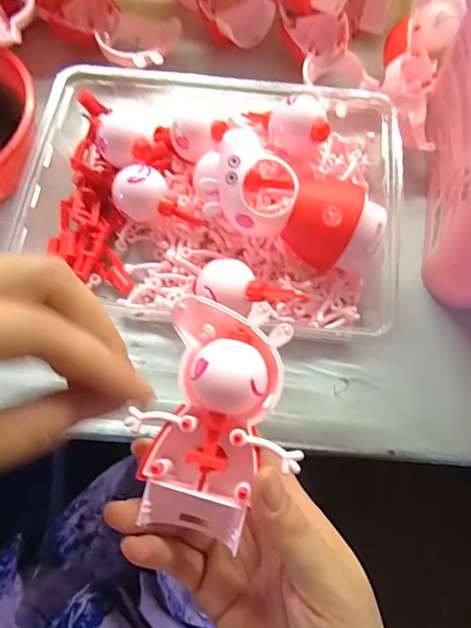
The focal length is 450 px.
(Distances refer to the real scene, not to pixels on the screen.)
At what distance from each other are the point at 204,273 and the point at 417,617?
76.7 centimetres

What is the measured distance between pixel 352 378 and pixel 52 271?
0.616 feet

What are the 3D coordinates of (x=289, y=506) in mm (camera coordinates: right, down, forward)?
(22, 78, 182)

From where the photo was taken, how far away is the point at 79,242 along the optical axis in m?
0.29

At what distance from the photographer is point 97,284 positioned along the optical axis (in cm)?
29.1

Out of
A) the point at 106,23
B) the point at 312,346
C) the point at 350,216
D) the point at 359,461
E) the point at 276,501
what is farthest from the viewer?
the point at 359,461

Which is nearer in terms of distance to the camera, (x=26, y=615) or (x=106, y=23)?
(x=106, y=23)

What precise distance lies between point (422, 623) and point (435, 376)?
668 millimetres

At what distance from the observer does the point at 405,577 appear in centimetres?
76.4

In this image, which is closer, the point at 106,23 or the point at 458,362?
the point at 458,362

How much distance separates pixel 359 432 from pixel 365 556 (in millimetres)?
696

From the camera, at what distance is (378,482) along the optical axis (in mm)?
841

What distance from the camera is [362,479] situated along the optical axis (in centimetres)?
86.1

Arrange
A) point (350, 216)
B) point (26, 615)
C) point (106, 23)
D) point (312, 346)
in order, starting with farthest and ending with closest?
point (26, 615) > point (106, 23) > point (312, 346) > point (350, 216)

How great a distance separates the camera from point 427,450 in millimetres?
258

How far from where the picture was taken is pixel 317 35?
0.35m

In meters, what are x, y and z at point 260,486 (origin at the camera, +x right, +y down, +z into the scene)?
(0.010, 0.068, 0.177)

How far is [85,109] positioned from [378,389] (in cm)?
26.7

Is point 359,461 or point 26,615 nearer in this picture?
point 26,615

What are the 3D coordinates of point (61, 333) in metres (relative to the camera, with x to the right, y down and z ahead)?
(-0.053, 0.006, 0.138)

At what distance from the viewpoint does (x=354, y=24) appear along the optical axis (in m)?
0.36

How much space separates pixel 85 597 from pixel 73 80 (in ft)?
1.33

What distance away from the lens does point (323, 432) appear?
26.0cm
